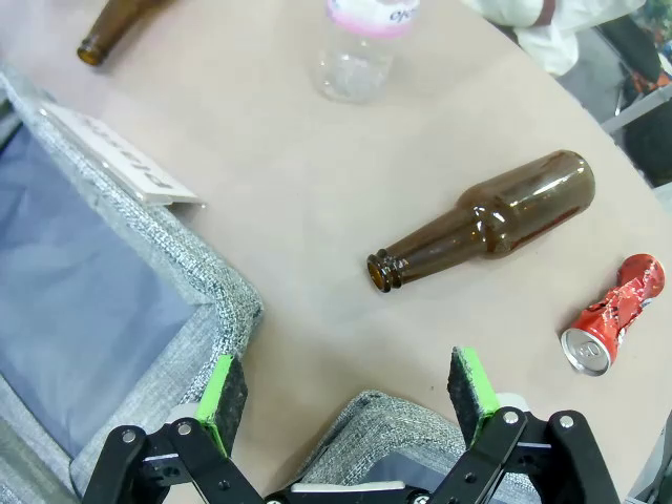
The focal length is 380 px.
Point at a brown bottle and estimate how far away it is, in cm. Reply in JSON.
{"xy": [500, 214], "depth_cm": 23.9}
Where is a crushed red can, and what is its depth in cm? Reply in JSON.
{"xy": [591, 341], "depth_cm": 25.0}
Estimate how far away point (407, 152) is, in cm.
27.9
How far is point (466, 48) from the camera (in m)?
0.30
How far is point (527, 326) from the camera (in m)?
0.28
